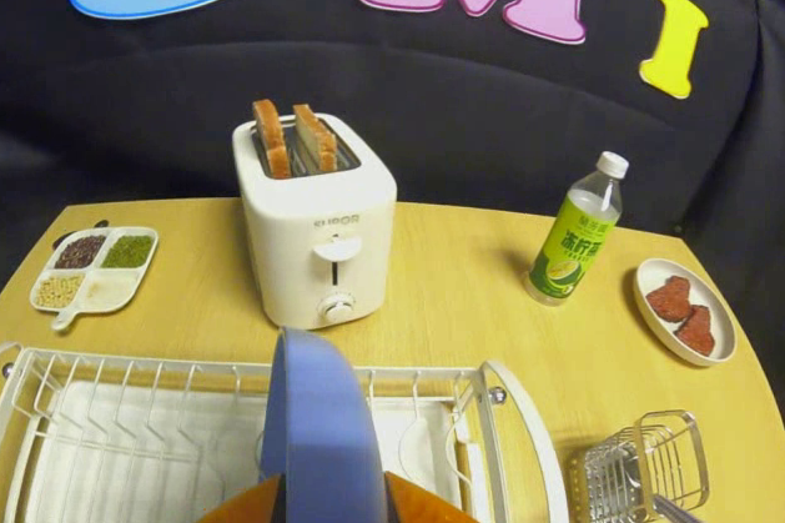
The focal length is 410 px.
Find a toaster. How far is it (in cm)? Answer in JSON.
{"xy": [317, 211], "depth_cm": 28.0}
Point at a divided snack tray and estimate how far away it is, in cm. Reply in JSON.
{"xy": [106, 290], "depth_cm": 40.2}
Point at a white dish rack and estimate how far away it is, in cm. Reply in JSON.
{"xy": [117, 452], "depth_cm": 29.7}
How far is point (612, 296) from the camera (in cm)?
45.9
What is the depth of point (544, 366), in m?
0.380
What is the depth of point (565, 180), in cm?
60.9
